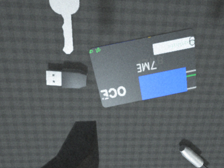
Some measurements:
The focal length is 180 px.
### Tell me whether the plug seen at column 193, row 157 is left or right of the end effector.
right

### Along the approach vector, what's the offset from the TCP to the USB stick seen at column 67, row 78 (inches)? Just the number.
2.4

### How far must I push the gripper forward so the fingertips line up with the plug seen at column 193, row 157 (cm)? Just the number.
6.6

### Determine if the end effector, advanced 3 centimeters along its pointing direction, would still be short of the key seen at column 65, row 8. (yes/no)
yes

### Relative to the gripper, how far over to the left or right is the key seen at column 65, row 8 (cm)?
6.3 left

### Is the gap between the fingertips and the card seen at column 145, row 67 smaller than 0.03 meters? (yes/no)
no

